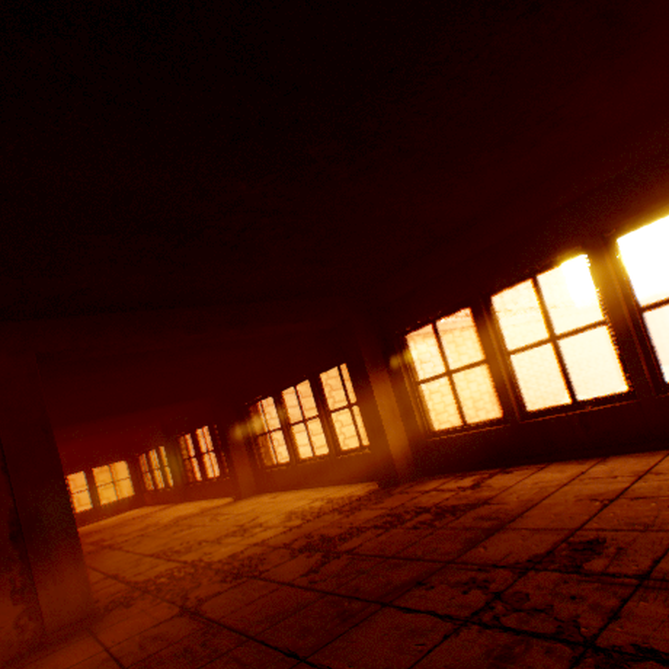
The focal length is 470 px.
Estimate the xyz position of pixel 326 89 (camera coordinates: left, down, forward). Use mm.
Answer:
(37, -1222, 2507)

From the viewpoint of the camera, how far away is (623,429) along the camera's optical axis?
14.0ft

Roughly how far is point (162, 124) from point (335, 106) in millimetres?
900

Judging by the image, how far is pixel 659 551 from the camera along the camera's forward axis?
2080mm

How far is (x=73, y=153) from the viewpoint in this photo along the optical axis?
7.97ft

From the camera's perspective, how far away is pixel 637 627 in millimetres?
1560

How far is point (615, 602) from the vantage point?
69.2 inches

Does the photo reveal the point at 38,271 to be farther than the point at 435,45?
Yes

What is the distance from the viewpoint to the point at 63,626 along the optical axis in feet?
11.7

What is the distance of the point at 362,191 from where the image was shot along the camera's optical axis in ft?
12.1

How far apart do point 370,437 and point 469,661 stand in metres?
4.73

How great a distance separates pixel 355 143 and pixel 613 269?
2.81m

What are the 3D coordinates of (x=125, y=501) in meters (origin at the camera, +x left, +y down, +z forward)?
(7.94, 6.39, 17.33)

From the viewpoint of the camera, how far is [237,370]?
32.1ft

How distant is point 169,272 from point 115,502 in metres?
16.3

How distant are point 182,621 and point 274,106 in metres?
3.27

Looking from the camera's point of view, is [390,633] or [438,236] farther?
[438,236]

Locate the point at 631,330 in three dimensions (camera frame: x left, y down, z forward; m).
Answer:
(-2.70, -0.02, 4.18)

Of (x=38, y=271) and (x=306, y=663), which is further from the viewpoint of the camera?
(x=38, y=271)

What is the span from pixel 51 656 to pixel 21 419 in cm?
186

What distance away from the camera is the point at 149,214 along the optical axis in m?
3.14

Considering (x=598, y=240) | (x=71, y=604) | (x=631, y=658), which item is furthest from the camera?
(x=598, y=240)

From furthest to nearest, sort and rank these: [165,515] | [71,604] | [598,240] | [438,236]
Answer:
[165,515]
[438,236]
[598,240]
[71,604]
